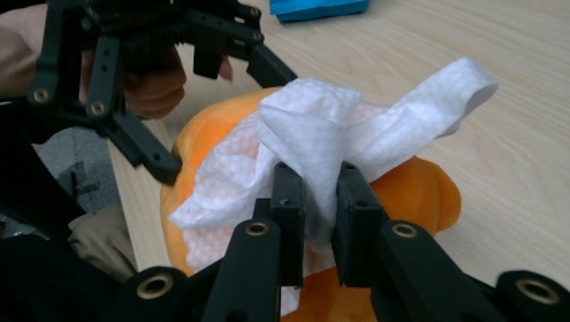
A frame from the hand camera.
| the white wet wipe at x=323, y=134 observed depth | 8.6 centimetres |
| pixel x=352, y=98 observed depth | 9.7 centimetres |
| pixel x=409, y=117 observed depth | 9.8 centimetres |
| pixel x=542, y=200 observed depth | 17.0 centimetres |
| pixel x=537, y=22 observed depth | 25.5 centimetres |
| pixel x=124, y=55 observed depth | 16.0 centimetres |
